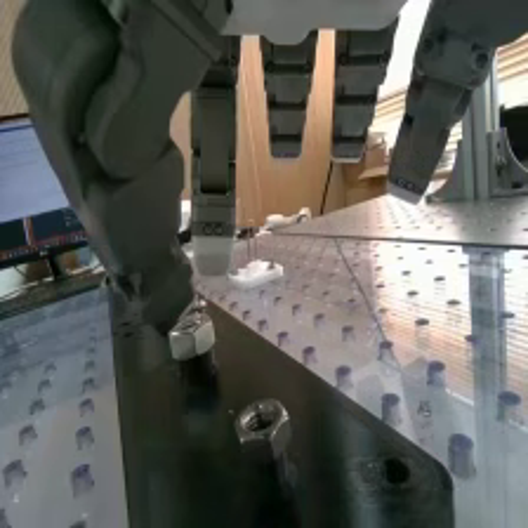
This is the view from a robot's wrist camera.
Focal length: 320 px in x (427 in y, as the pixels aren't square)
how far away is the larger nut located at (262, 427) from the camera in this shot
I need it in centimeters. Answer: 8.3 cm
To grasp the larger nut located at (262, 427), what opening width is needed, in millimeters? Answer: 12 mm
